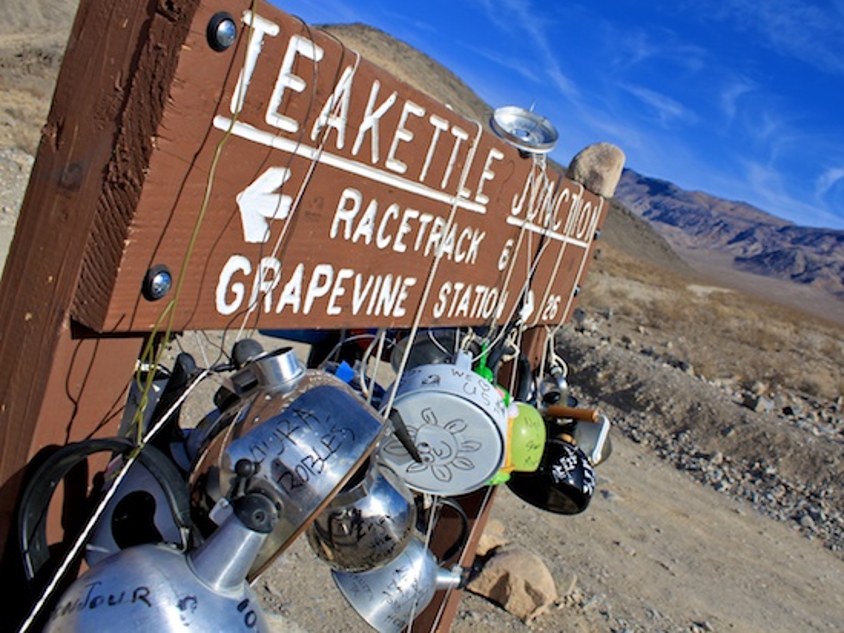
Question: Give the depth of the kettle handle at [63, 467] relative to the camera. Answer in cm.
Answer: Around 107.1 cm.

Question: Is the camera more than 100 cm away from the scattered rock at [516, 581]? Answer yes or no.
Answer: Yes.

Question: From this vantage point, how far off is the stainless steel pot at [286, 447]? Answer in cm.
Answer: Around 109.7 cm.

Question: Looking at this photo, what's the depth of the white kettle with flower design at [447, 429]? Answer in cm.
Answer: Around 145.8 cm.

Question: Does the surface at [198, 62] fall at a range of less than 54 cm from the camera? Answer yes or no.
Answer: No.

